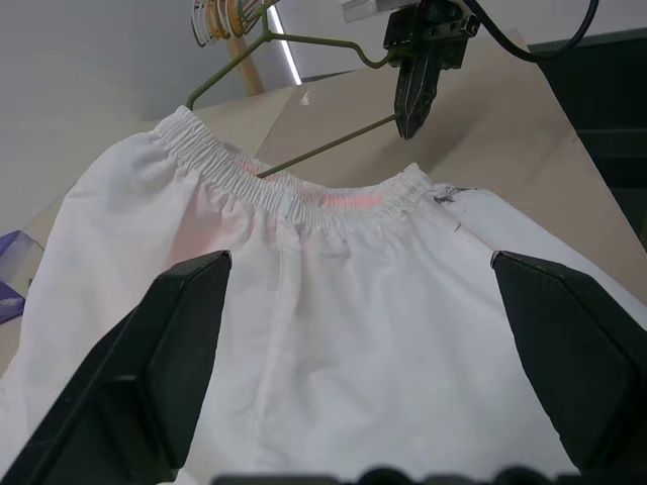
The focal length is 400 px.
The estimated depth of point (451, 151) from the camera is 0.416 m.
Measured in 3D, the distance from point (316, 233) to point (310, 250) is 0.017 m.
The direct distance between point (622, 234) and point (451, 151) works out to 0.189 m.
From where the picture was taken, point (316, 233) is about 0.311 m away.
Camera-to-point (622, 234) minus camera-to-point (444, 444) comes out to 0.068 m.
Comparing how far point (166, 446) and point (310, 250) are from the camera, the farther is point (310, 250).
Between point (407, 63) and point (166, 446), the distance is 0.338 m.
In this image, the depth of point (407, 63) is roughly 0.331 m.
